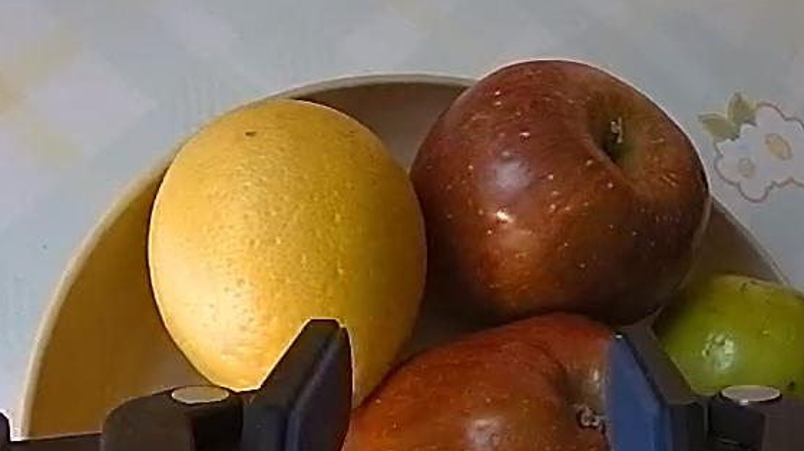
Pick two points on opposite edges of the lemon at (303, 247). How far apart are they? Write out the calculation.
True size ≈ 5.0 cm
Endpoints: (148, 231), (425, 260)
Apparent size = sqrt((425 - 148)^2 + (260 - 231)^2) = 279 px
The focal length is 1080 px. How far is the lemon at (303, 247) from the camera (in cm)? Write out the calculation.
Distance from the camera = focal length * true size / apparent size = 1080 * 5.0 / 279 = 19.4 cm
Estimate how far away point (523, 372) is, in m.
0.176
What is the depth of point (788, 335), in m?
0.218
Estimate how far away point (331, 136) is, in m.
0.192
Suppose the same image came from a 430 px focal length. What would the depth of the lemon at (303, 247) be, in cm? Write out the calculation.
Distance from the camera = focal length * true size / apparent size = 430 * 5.0 / 279 = 7.7 cm
